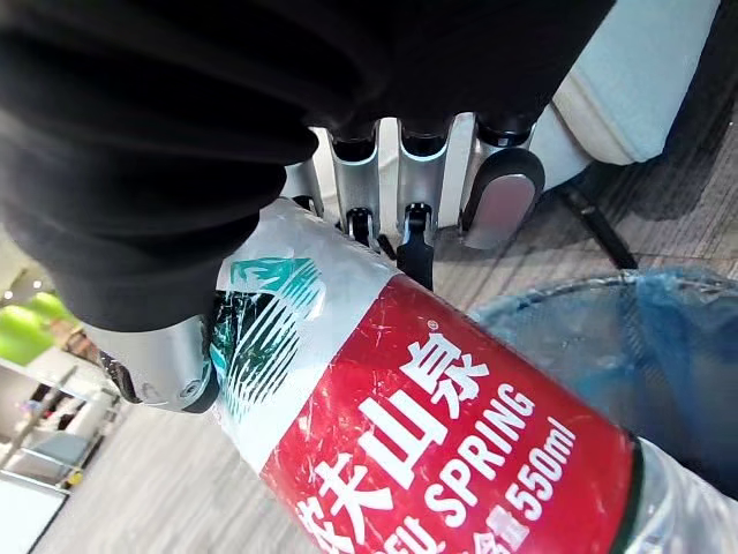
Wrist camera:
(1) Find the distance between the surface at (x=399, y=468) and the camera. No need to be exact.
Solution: about 7 centimeters
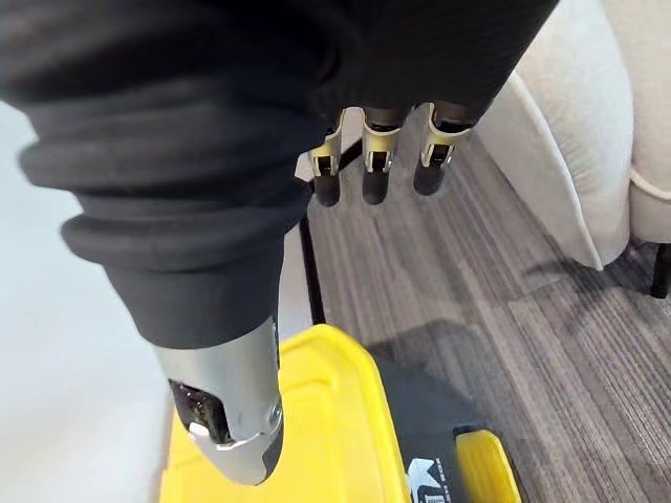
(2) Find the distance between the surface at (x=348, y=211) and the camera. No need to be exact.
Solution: about 94 centimeters
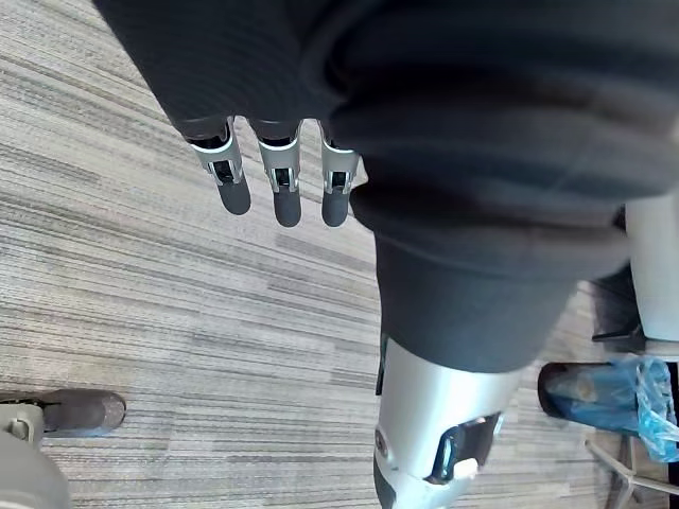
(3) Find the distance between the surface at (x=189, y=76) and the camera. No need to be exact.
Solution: about 7 centimeters
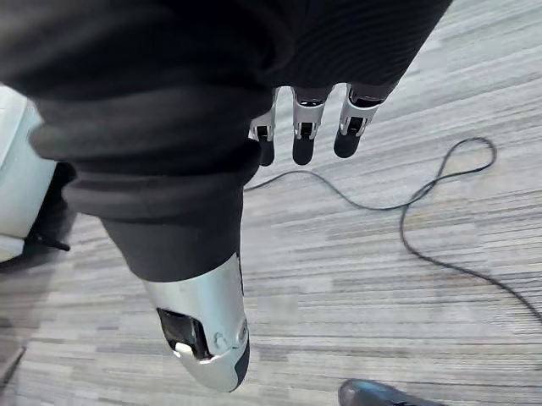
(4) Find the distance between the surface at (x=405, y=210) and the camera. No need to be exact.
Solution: about 55 centimeters
